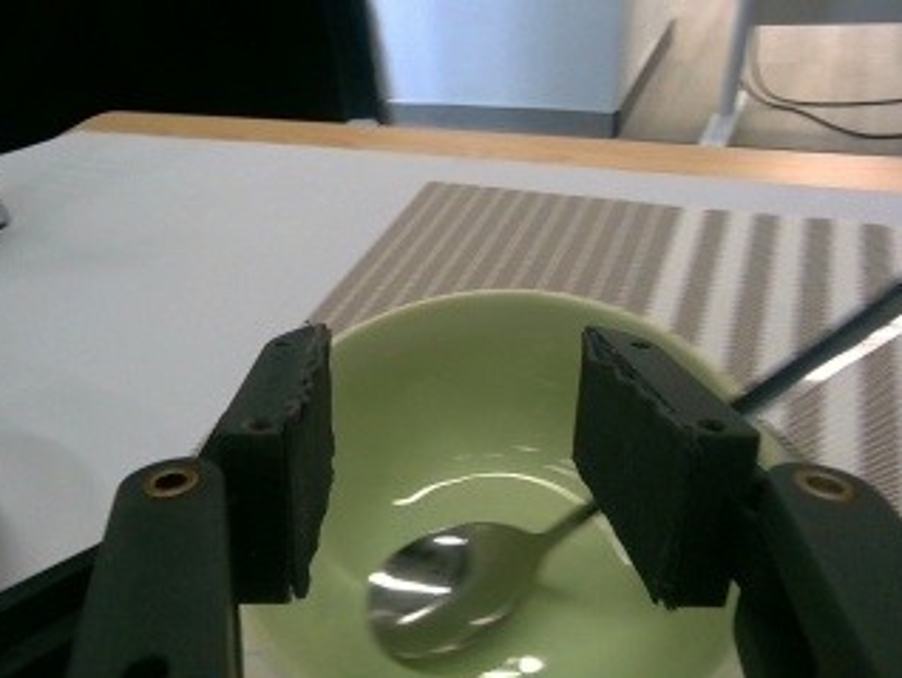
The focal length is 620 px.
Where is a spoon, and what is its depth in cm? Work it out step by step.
Location: (441, 591)
Opposite edges: (457, 528), (512, 611)
Size in the image = √((512 − 457)² + (611 − 528)²) = 100 px
True size ≈ 2.5 cm
Distance = focal length × true size ÷ size in the image = 620 × 2.5 ÷ 100 = 15.5 cm
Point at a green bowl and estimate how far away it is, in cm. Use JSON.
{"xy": [455, 373], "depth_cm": 19.1}
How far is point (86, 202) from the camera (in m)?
0.461
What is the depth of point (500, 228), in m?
0.340
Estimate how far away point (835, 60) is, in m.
1.877
